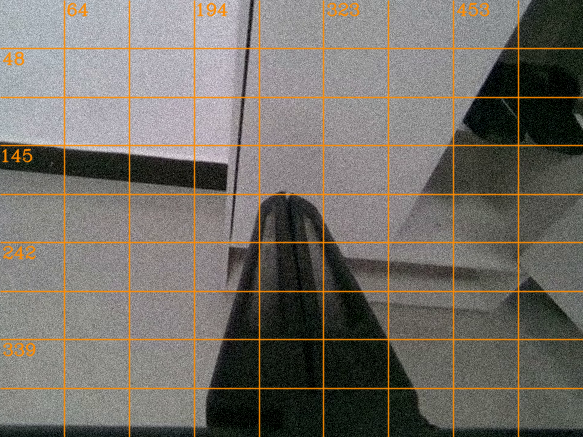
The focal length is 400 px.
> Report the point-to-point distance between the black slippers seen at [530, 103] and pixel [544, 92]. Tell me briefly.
Approximately 0.031 m.
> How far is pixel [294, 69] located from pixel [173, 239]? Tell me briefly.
~0.400 m
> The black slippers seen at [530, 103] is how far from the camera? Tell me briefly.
Estimated at 0.499 m.
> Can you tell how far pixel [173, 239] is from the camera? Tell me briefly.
That's 0.650 m.
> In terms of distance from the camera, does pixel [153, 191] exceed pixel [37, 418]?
yes
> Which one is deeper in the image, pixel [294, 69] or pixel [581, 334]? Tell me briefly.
Pixel [581, 334] is the farther one.
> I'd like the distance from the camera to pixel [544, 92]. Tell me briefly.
It's 0.510 m away.
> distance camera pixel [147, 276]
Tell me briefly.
About 0.598 m from the camera.
